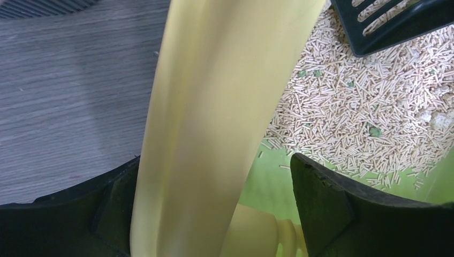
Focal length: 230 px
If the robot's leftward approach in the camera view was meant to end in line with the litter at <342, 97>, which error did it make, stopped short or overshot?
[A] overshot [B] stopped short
A
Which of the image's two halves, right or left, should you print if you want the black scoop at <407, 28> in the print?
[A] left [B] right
B
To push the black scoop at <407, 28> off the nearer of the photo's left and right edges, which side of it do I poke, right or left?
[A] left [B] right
A
